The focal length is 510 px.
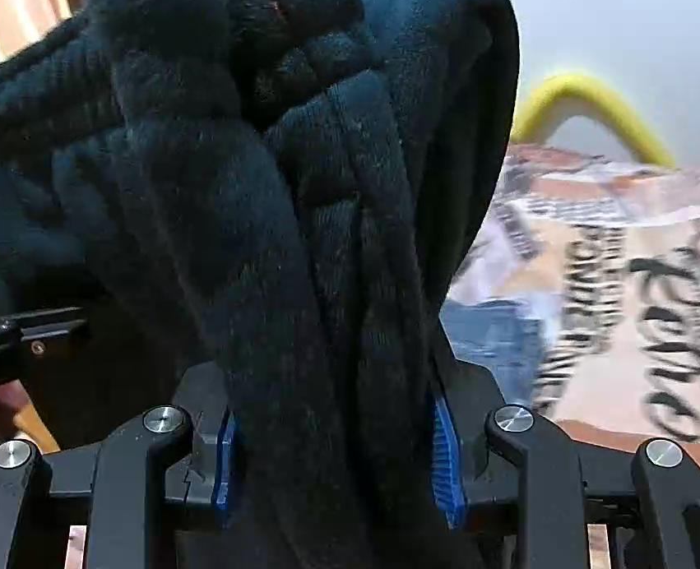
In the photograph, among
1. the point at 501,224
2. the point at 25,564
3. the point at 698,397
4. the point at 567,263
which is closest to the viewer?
the point at 25,564

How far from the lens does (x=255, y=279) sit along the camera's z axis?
0.077 metres

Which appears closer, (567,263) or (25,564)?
(25,564)

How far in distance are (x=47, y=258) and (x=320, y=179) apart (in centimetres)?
11.0

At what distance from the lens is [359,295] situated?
0.084 metres

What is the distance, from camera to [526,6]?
3.934 feet

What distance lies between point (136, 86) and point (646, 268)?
1.976 ft

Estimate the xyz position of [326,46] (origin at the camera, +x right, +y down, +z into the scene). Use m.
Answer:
(-0.004, -0.040, 0.079)

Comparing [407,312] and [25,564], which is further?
[407,312]

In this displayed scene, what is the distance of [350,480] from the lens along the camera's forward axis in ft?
0.275

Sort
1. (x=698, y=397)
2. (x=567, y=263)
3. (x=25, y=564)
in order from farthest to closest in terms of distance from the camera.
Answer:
(x=567, y=263), (x=698, y=397), (x=25, y=564)

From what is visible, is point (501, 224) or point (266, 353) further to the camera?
point (501, 224)

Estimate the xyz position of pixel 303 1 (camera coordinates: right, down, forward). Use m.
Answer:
(-0.008, -0.048, 0.077)

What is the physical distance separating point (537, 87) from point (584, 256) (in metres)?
0.942

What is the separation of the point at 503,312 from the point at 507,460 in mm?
500

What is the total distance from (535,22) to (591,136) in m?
0.372

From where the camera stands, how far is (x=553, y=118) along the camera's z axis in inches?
53.01

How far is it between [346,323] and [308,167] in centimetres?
2.6

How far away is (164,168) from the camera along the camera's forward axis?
0.072 metres

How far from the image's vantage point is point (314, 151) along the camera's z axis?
0.261 ft

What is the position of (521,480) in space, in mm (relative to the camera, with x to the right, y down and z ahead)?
(25, 29, 67)

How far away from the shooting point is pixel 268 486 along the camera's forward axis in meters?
0.082

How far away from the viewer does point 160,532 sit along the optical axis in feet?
0.187
